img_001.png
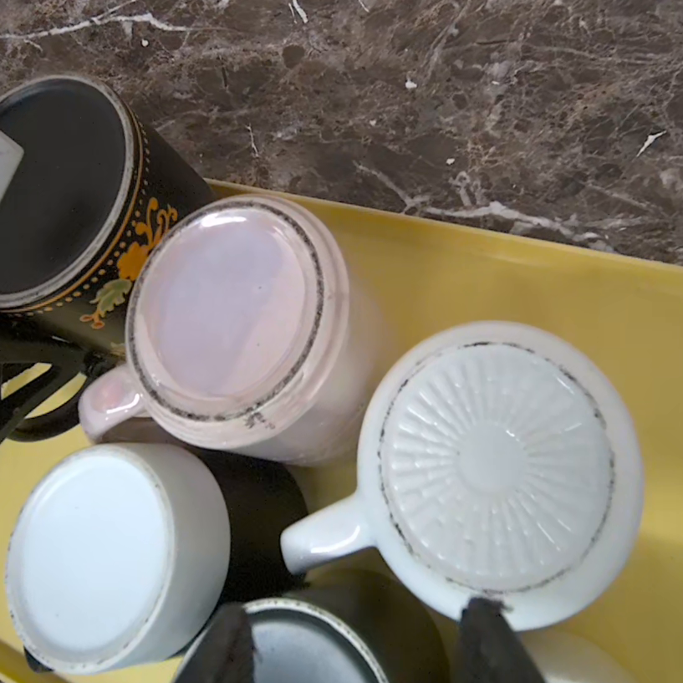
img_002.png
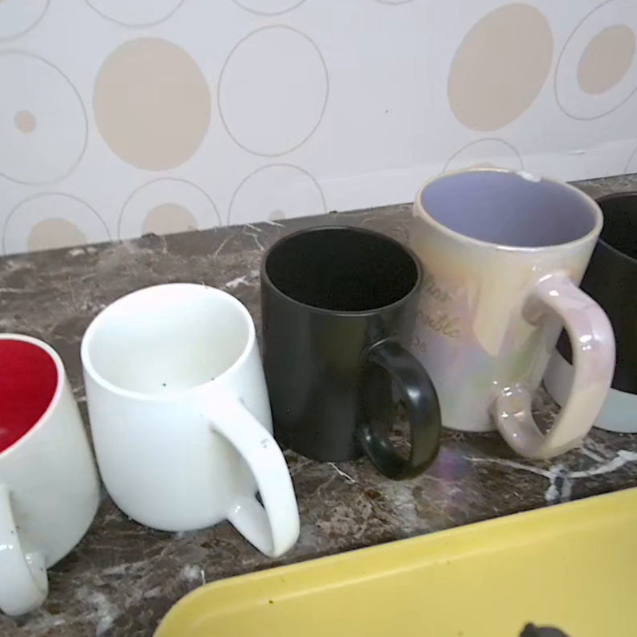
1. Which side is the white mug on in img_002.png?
left
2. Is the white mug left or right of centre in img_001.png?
right
